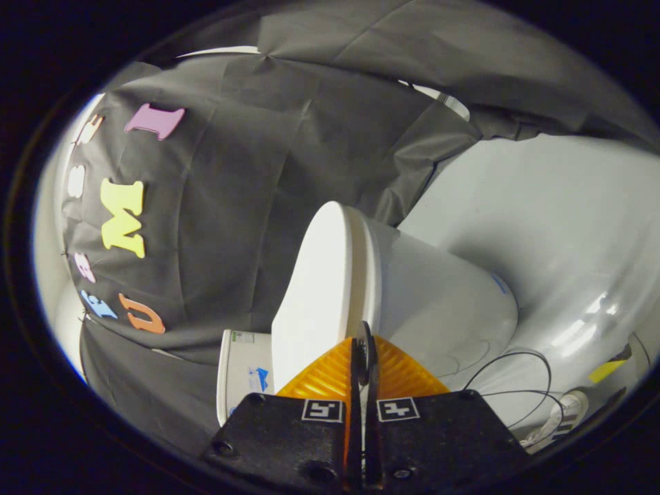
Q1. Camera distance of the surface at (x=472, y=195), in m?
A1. Roughly 0.591 m.

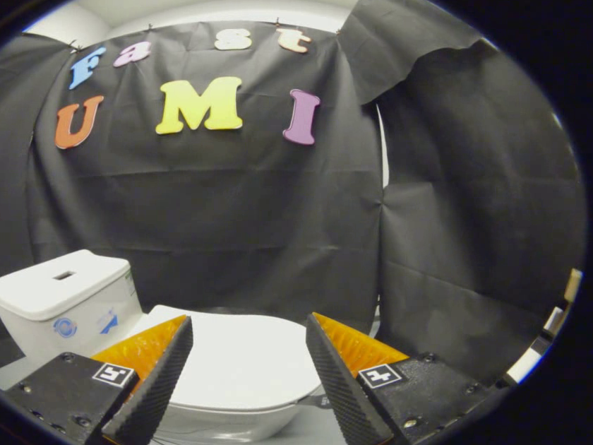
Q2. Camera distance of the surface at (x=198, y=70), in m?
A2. Roughly 0.795 m.

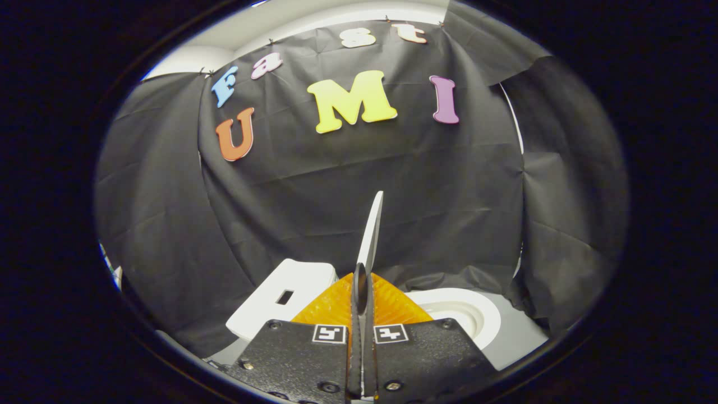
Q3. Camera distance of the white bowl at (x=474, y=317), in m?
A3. Roughly 0.380 m.

